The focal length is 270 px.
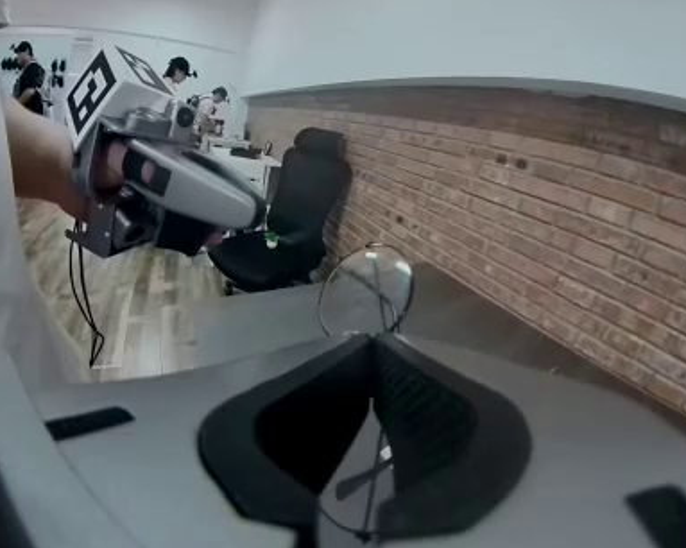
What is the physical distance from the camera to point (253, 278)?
53.47 inches

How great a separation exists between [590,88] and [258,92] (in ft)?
10.92

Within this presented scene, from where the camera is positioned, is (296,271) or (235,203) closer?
(235,203)

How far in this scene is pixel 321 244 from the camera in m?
1.58

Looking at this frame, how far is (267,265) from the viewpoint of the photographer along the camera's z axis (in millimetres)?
1455

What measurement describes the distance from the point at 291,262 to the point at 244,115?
3880 millimetres

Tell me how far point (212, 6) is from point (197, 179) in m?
5.29

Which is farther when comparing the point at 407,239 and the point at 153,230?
the point at 407,239

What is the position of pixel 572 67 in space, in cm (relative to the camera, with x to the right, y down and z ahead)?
(54.4, -45.5, 37.6)

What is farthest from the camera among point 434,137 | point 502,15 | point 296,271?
point 296,271

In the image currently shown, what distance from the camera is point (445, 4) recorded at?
1.958 ft

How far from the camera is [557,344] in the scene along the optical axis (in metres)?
0.66

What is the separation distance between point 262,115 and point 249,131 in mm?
781

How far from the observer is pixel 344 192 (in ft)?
5.13

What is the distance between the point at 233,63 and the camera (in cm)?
347.4

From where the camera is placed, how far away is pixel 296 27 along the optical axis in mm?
1694

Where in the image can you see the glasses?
[366,289]

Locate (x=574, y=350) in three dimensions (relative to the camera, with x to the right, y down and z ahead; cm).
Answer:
(64.0, 25.7, 63.1)
